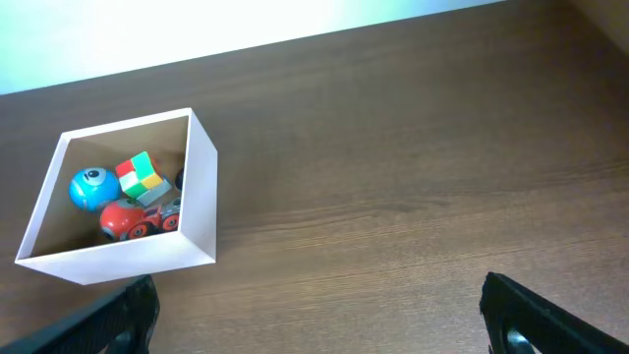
| the toy car near column 130, row 221 horizontal side vs hand | left |
| fingertip-to-multicoloured cube lateral offset (centimetres) | left 24.1 |
